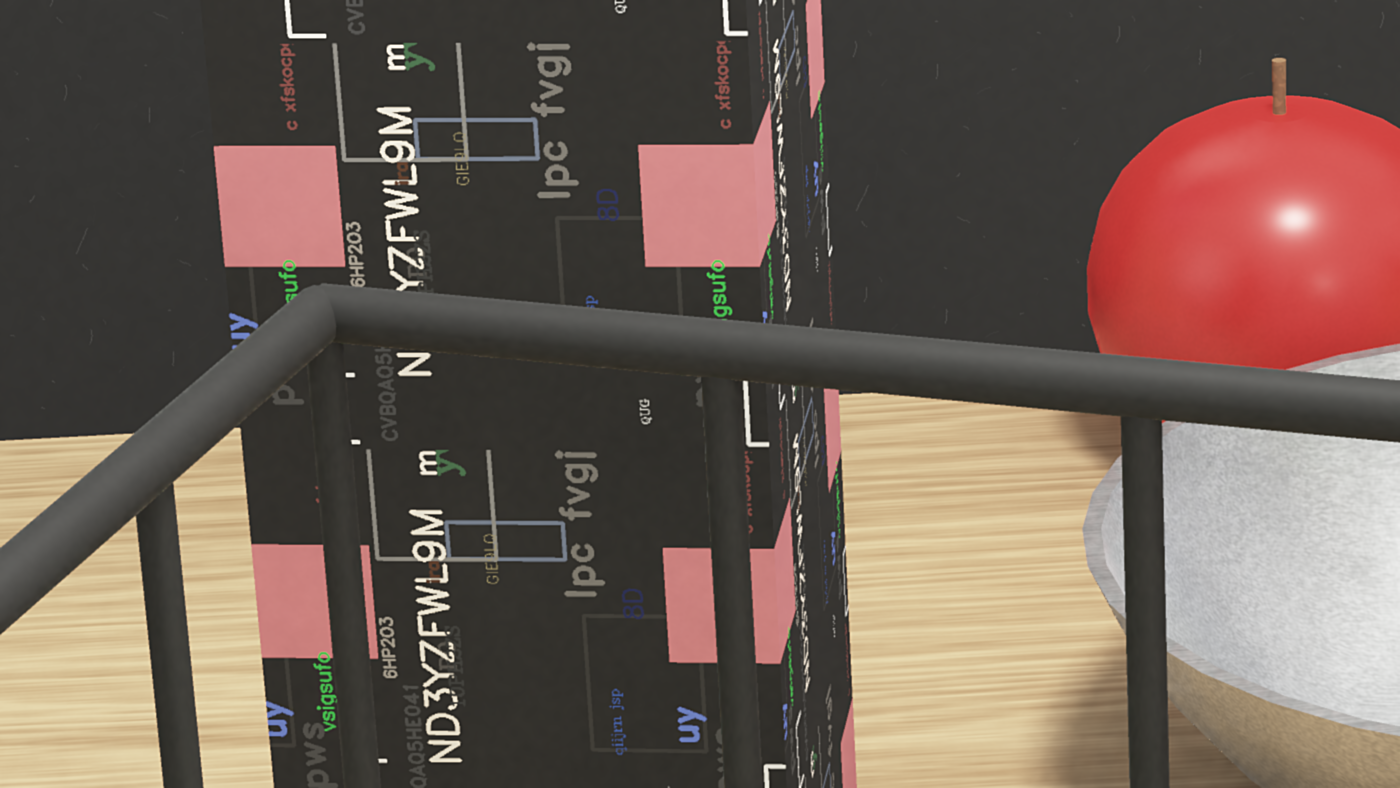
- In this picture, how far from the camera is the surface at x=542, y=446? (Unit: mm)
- Close to 681 millimetres.
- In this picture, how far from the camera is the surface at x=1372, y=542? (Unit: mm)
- Close to 889 millimetres.
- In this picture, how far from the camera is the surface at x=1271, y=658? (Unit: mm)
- Close to 865 millimetres.
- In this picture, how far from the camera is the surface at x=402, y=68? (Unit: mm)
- Close to 664 millimetres.
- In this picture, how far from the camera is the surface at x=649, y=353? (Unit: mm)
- Close to 603 millimetres.
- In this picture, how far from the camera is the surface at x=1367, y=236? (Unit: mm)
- Close to 939 millimetres.
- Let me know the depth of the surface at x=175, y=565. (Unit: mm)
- About 585 millimetres from the camera.
